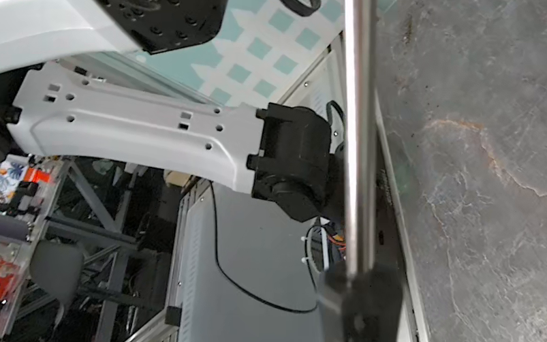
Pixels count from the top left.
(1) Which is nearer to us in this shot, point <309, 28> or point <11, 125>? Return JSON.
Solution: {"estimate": "point <11, 125>"}
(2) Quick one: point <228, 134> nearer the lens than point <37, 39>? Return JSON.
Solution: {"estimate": false}
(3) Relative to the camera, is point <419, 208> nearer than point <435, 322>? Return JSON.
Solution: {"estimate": false}
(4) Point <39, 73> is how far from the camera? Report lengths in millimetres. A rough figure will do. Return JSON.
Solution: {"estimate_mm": 406}
